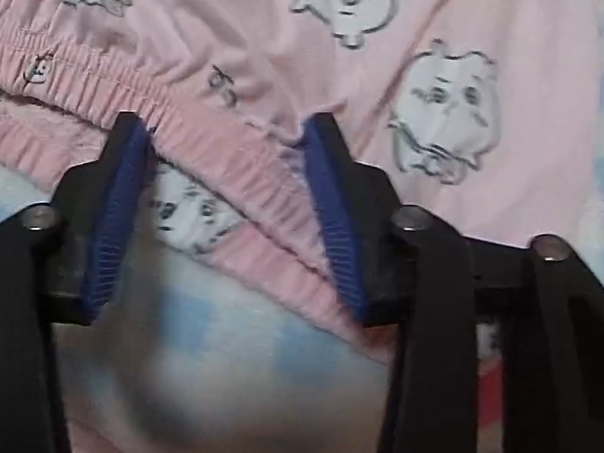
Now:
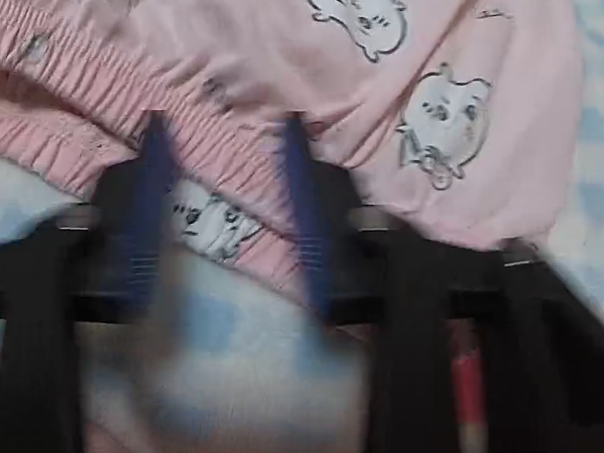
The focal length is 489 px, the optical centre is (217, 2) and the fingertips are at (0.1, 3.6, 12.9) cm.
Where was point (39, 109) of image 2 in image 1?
[21, 105]
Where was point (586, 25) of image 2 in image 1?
out of view
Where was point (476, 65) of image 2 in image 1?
[477, 35]
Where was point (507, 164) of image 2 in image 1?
[520, 144]
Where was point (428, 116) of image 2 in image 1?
[423, 99]
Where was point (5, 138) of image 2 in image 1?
out of view
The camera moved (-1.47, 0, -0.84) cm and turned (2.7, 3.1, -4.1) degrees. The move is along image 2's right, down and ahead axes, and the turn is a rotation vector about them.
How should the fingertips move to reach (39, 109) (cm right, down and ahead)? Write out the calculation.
Match in image 1: (21, 105)
Lens distortion: too large to triangulate
Depth by eye ≈ 13.5 cm
Right of the camera ≈ -5.2 cm
Down from the camera ≈ 3.2 cm
From the fingertips = (right, down, depth) - fingertips = (-5.2, 3.2, 13.5) - (0.1, 3.6, 12.9) = (-5.3, -0.4, 0.6) cm
Between the fingers? no
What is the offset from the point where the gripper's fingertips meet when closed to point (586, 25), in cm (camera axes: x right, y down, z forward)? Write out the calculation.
Match in image 1: out of view, so can't triangulate
Depth by eye ≈ 17.1 cm
Right of the camera ≈ 16.3 cm
Down from the camera ≈ 1.0 cm
From the fingertips = (right, down, depth) - fingertips = (16.3, 1.0, 17.1) - (0.1, 3.6, 12.9) = (16.2, -2.6, 4.2) cm
Between the fingers? no
